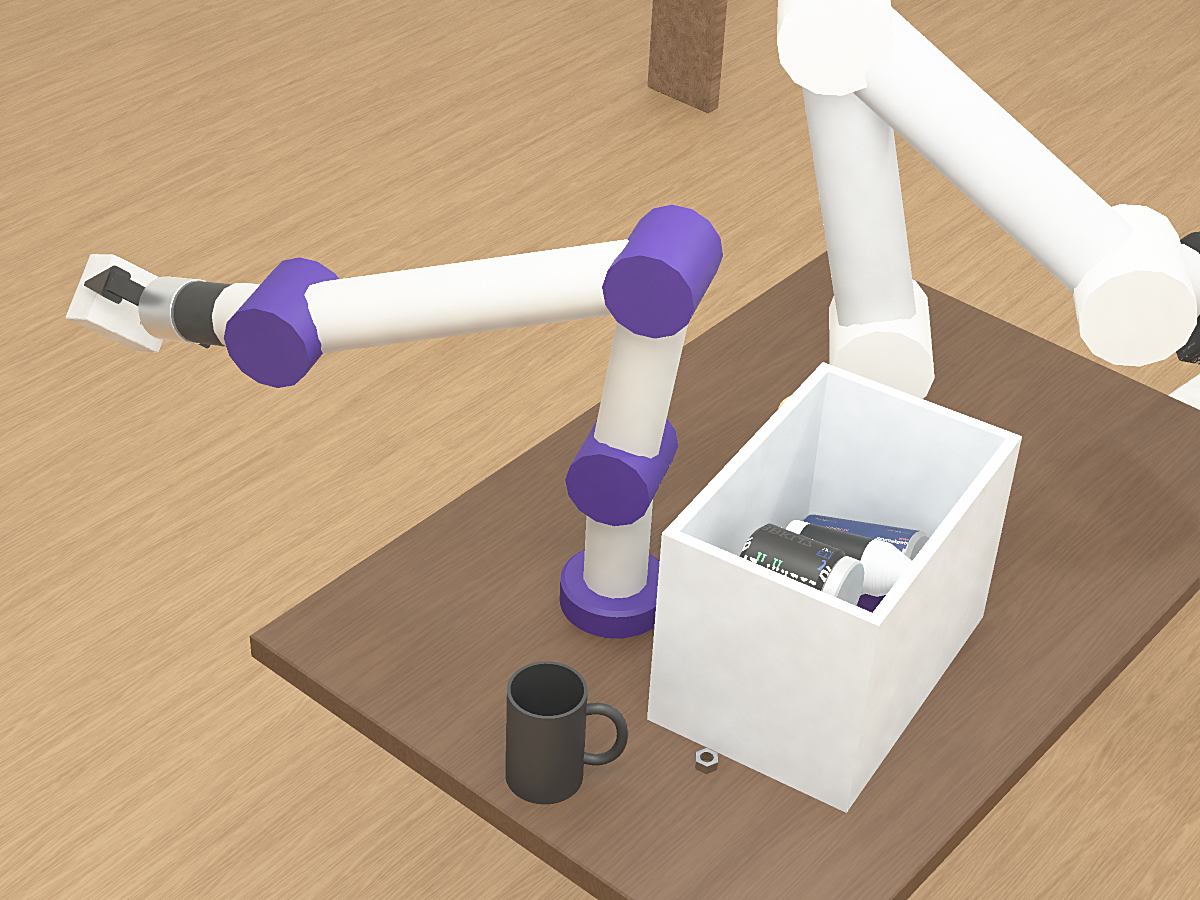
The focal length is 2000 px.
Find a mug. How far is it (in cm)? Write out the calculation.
Location: (552, 741)
Opposite edges: (565, 799), (568, 666)
Span in pixels = √((568 − 565)² + (799 − 666)²) = 133 px
Real span ≈ 11.6 cm
Depth = focal length × real span ÷ span in pixels = 2000 × 11.6 ÷ 133 = 174.4 cm
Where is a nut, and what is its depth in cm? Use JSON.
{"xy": [706, 765], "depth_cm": 174.8}
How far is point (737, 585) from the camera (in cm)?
165.2
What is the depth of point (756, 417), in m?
2.169
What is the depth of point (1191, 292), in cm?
179.2
